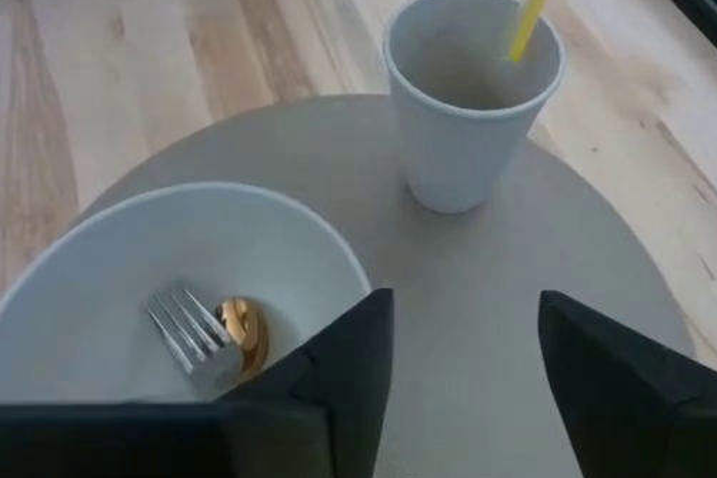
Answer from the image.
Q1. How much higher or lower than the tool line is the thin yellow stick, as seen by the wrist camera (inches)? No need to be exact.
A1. 3 inches up

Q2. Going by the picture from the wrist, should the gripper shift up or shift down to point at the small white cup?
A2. Up

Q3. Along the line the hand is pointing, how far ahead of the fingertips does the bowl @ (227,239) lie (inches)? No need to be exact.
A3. 4 inches

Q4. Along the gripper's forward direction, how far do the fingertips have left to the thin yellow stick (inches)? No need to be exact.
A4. 6 inches

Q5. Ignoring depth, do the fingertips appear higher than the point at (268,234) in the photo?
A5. No

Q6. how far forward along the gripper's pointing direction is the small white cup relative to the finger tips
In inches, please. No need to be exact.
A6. 7 inches

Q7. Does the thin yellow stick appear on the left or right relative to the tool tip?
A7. Right

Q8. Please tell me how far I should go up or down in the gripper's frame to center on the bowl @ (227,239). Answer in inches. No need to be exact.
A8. 1 inch down

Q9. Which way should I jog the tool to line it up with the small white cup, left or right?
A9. Right

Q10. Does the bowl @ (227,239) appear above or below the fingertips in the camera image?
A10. Above

